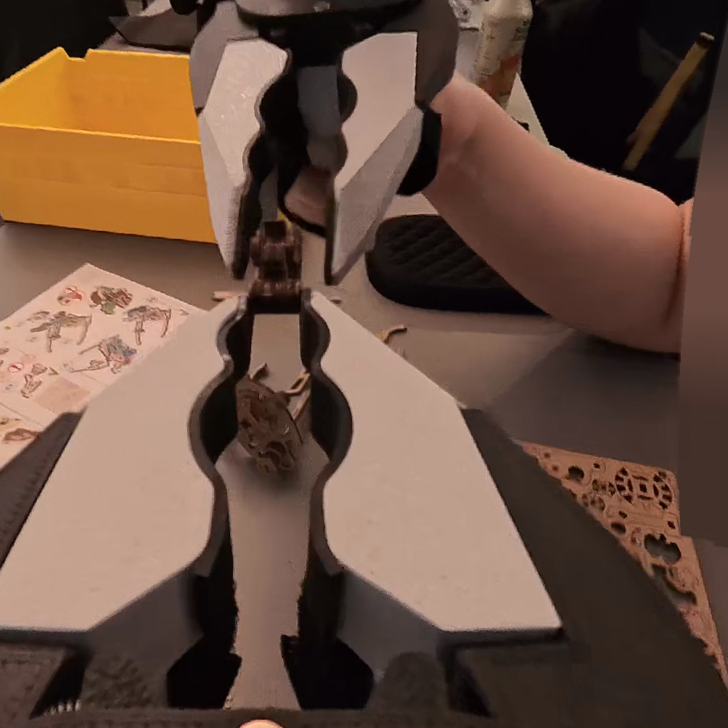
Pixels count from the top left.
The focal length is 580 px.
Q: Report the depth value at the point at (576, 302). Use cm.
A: approx. 41 cm
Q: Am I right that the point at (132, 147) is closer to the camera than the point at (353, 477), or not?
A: no
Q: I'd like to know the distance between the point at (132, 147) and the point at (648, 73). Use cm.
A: approx. 126 cm
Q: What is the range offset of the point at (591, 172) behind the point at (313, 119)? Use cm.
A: approx. 15 cm
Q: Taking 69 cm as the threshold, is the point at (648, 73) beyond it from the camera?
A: yes
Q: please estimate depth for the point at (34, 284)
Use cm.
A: approx. 46 cm
